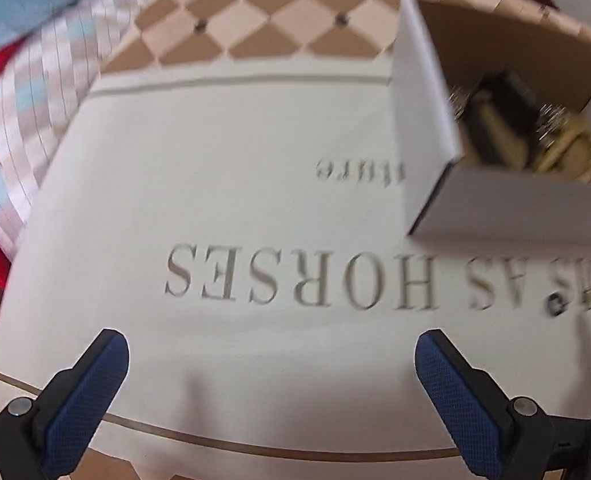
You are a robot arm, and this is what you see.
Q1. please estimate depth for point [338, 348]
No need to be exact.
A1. 16 centimetres

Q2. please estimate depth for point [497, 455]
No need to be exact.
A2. 6 centimetres

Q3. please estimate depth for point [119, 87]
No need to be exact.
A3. 24 centimetres

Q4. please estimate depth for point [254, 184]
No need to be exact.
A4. 20 centimetres

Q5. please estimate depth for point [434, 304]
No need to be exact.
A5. 17 centimetres

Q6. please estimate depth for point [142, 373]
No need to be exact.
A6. 16 centimetres

